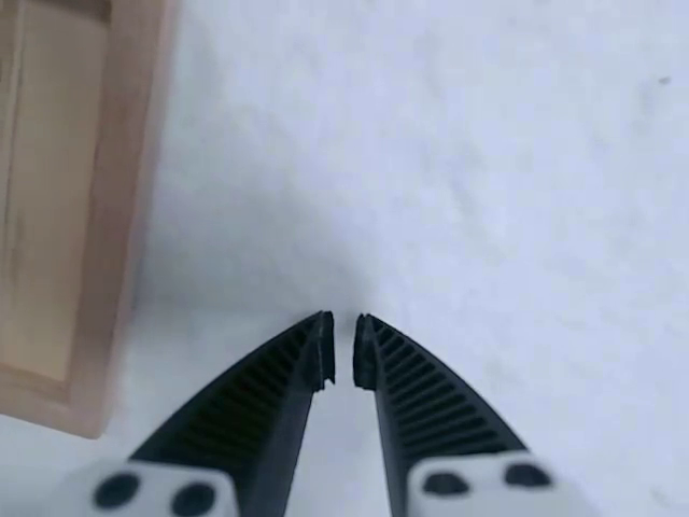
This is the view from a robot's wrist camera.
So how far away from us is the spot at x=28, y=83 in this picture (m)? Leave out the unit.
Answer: 0.114
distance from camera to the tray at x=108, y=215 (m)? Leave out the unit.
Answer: 0.121
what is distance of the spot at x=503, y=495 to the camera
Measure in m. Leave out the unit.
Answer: 0.072
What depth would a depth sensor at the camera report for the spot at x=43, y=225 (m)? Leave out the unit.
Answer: 0.127
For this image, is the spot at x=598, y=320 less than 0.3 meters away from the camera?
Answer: yes
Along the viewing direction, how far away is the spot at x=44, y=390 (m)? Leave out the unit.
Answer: 0.143
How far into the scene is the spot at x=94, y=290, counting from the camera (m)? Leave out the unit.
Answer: 0.129
